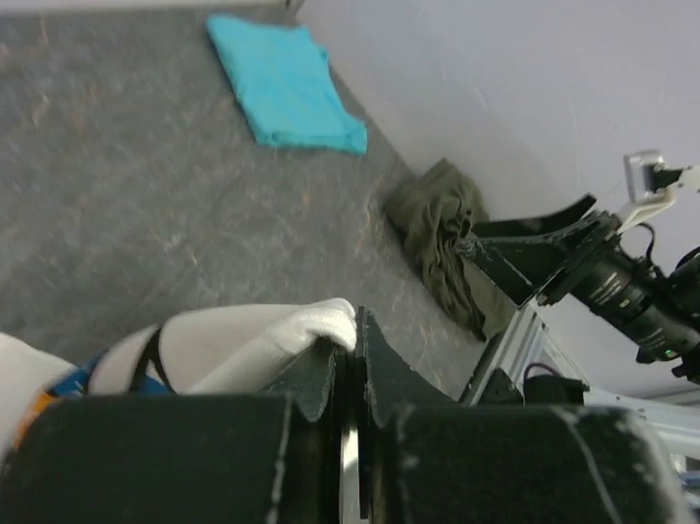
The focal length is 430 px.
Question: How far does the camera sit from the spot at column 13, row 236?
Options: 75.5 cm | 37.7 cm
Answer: 37.7 cm

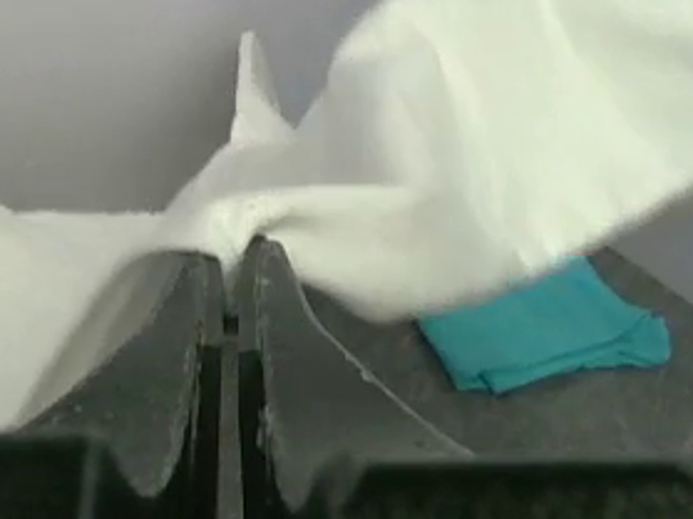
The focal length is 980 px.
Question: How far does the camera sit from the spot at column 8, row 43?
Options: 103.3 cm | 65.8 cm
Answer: 65.8 cm

